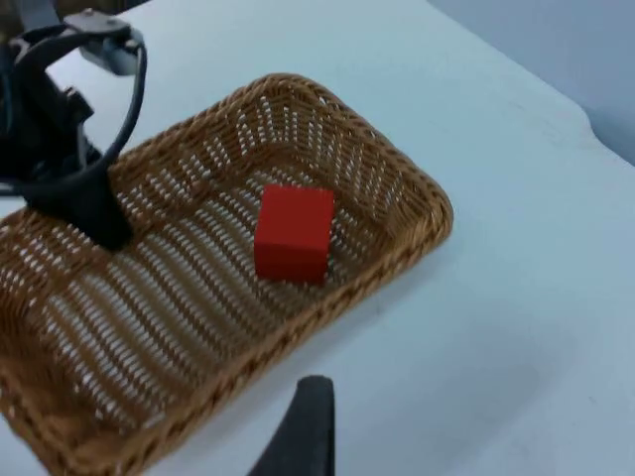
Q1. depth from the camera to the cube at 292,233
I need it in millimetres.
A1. 497

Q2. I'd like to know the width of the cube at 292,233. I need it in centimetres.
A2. 6.2

